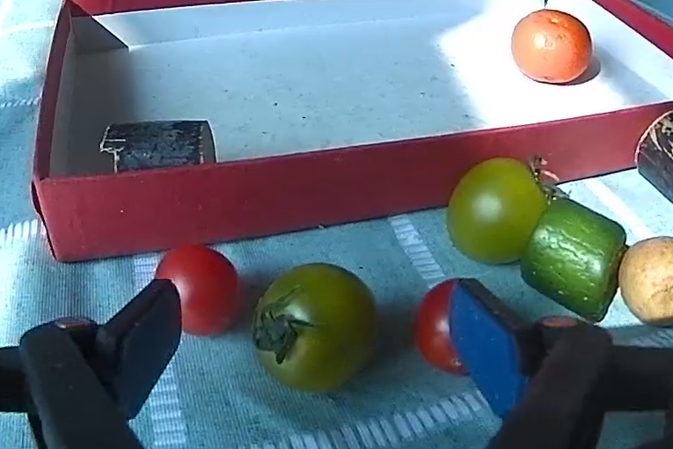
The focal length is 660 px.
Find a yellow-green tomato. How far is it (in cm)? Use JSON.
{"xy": [497, 209], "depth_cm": 20.1}
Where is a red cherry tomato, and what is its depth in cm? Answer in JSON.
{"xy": [200, 289], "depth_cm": 17.7}
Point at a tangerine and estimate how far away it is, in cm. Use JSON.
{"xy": [552, 47], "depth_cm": 31.9}
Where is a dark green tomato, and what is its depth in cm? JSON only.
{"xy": [325, 342], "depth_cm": 15.8}
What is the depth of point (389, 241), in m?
0.22
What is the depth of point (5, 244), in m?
0.21
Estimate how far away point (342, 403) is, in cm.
16.3
